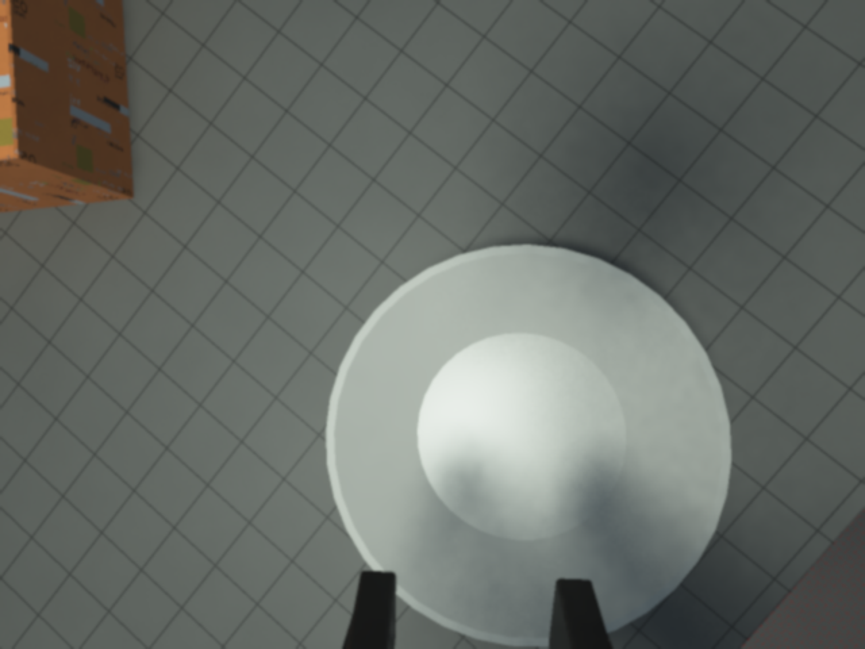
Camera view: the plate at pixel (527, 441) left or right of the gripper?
right
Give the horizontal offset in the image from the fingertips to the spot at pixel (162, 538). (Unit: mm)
left by 126 mm
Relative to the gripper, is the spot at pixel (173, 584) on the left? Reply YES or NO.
YES
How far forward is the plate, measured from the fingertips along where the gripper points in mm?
around 90 mm
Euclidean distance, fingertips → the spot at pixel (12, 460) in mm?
around 228 mm
